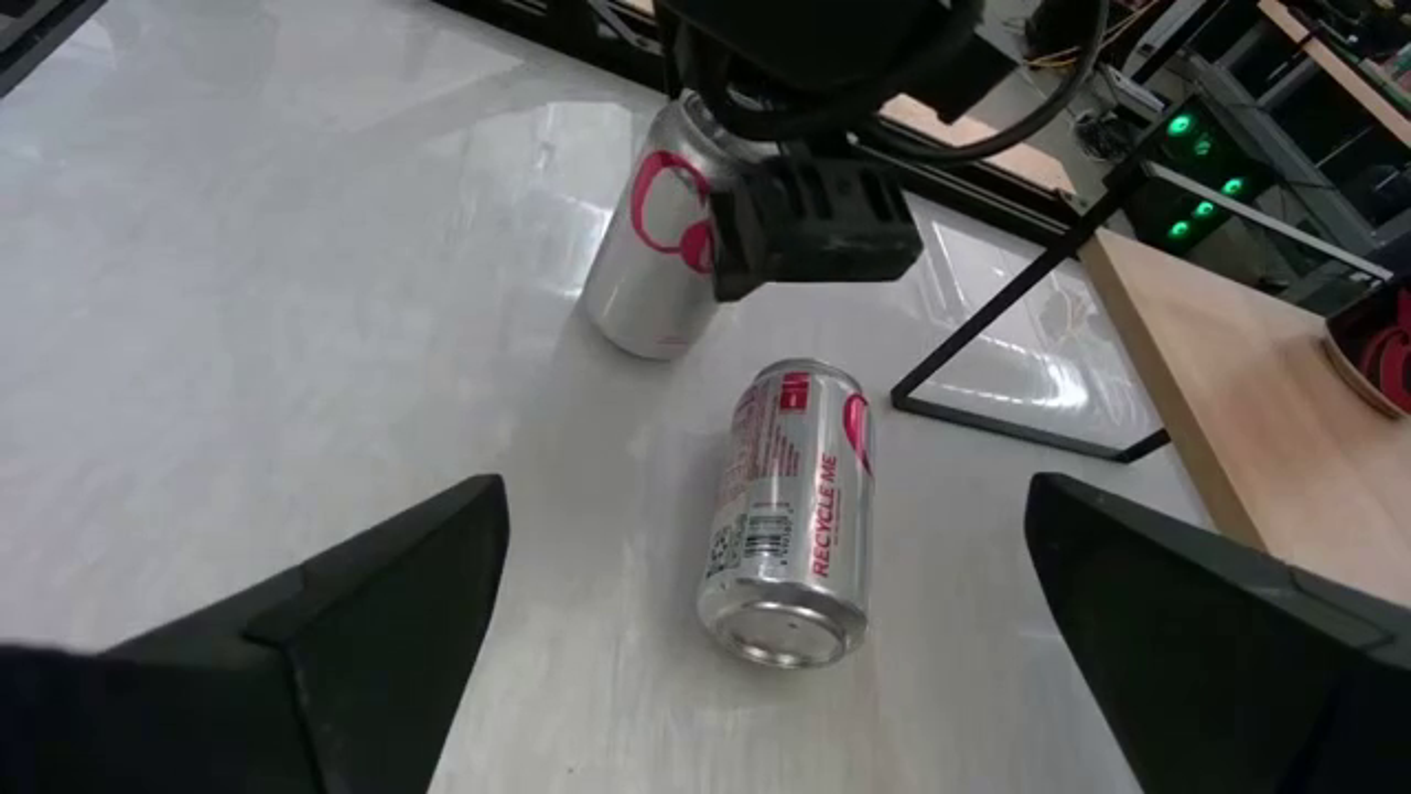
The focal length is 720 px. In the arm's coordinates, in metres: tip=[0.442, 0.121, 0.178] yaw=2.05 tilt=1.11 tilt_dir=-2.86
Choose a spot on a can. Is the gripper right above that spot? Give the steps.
Can: pixel (781, 596)
Spot straight below the gripper: (537, 779)
Error right in the picture ≈ 0.066 m
Error up in the picture ≈ 0.053 m
Picture right, in the arm's axes = (cos(yaw), sin(yaw)) = (cos(2.05), sin(2.05)) = (-0.461, 0.887)
Picture up, in the arm's axes = (-sin(yaw), cos(yaw)) = (-0.887, -0.461)
Move = error right · picture right + error up · picture up = 0.066 · (-0.461, 0.887) + 0.053 · (-0.887, -0.461) = (-0.077, 0.034) m
New position = tip + move = (0.442, 0.121) + (-0.077, 0.034) = (0.365, 0.155) m
Distance to move = √((-0.077)² + 0.034²) = 0.084 m
Lined up (within 0.02 m)? 0.084 ≥ 0.02, so no
